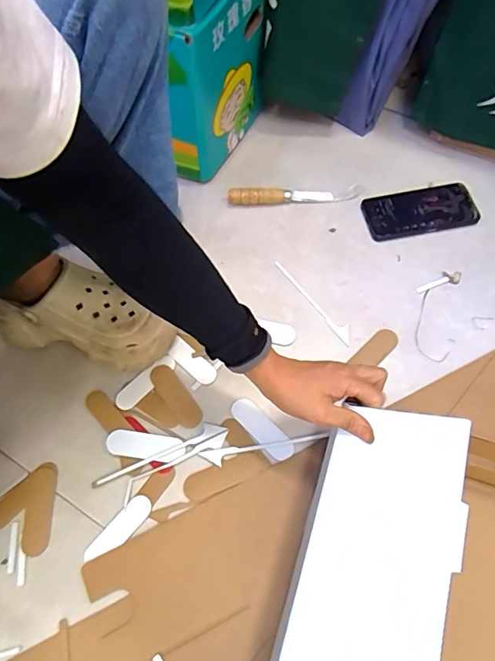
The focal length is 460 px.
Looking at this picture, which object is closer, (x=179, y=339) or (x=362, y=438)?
(x=362, y=438)

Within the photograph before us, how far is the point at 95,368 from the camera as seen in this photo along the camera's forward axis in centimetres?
61.5

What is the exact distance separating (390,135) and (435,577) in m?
0.69

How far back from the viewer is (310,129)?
0.79 m

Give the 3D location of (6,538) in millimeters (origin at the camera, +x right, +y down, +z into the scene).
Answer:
(-271, 233, 516)

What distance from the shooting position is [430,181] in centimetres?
71.4

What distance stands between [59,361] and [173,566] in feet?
0.99

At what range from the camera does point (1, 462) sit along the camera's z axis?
1.823ft

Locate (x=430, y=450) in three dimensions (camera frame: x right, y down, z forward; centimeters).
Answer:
(15.7, 10.3, 39.2)

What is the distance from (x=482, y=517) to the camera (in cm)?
50.9

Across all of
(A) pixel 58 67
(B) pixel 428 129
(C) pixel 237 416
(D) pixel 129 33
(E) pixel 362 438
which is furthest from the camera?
(B) pixel 428 129

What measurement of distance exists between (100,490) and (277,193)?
1.582ft

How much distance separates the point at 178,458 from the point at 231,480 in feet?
0.23

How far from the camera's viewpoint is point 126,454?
549 mm

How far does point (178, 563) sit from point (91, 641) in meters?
0.11

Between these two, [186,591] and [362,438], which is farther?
[186,591]

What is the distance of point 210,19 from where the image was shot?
22.07 inches

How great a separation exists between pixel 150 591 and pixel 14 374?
0.33 m

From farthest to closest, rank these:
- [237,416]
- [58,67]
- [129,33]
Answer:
[237,416]
[129,33]
[58,67]

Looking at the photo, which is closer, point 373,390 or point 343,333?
point 373,390

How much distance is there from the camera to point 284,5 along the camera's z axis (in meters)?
0.65

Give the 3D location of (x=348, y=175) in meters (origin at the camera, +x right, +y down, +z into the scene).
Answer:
(0.160, -0.246, 0.733)

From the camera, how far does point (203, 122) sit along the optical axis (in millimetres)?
657
